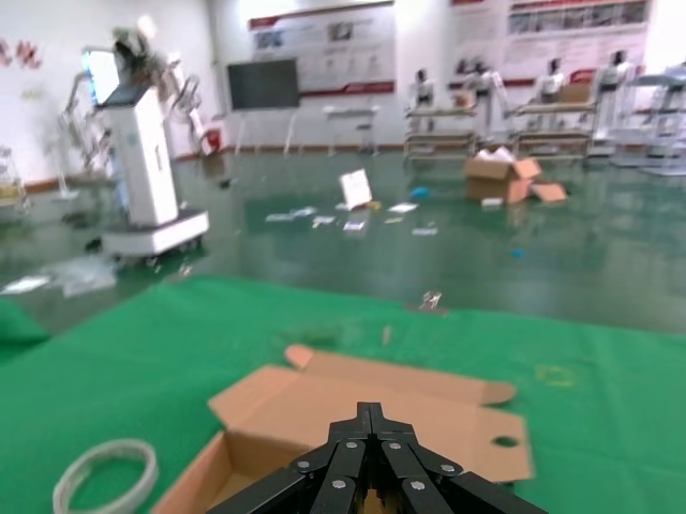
Of pixel (297, 54) and pixel (572, 50), nearest the camera position is pixel (572, 50).
Seen from the camera, pixel (35, 335) lies at a depth of 1.15 m.
The estimated distance from pixel (572, 50) to pixel (35, 335) is 7.54 m.
The depth of pixel (131, 403) is 0.53 m.
The scene depth at pixel (83, 272) is 2.83 m.
